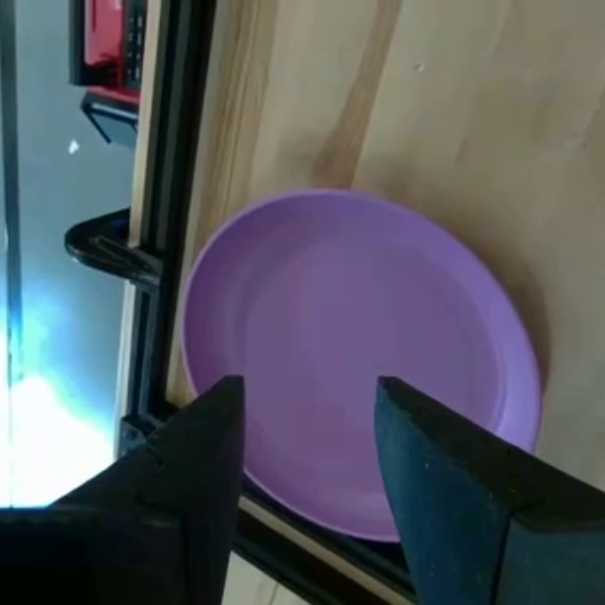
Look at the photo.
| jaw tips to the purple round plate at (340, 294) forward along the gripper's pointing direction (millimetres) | 180 |
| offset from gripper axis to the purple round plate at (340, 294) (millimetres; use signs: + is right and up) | [28, -38] |
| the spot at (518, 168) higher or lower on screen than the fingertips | higher |
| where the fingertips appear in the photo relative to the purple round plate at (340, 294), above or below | below |
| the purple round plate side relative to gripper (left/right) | right |
